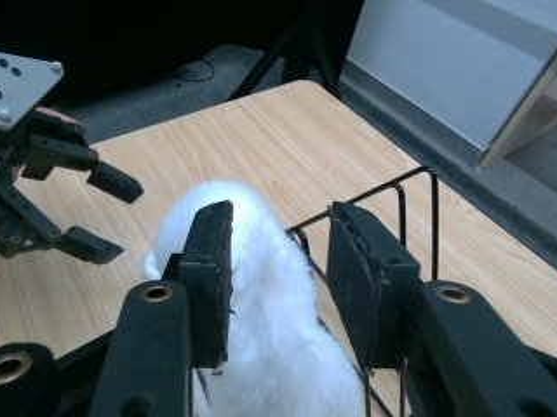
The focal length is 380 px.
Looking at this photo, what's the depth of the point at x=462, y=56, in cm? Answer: 131.8 centimetres
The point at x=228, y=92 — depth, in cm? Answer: 160.7 centimetres
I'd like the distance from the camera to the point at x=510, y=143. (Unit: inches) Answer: 55.5 inches
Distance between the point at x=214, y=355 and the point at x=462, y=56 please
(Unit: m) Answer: 1.492 metres
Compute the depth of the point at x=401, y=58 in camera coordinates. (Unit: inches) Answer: 58.9 inches
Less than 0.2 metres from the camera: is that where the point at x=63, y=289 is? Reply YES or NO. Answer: NO
